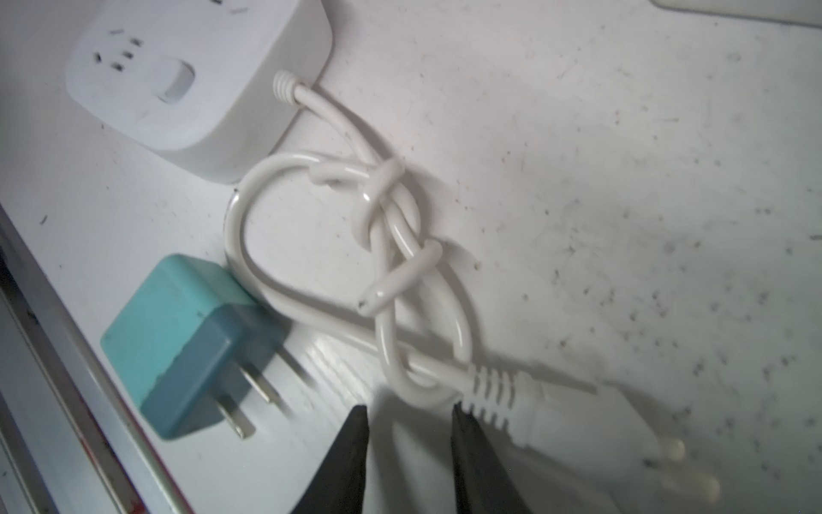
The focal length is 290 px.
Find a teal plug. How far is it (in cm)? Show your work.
Position in the image: (178, 339)
Opposite edges: (133, 295), (240, 399)
Size in pixels = sqrt((240 - 133)^2 + (399 - 295)^2) = 149 px
Actual size: about 5.0 cm
Depth = focal length * actual size / size in pixels = 290 * 5.0 / 149 = 9.7 cm
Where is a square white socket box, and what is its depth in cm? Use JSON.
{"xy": [187, 76], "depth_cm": 10.9}
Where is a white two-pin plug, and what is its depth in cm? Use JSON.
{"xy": [525, 401], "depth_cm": 7.7}
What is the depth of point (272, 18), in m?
0.111
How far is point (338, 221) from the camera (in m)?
0.119
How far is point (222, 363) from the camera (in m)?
0.090
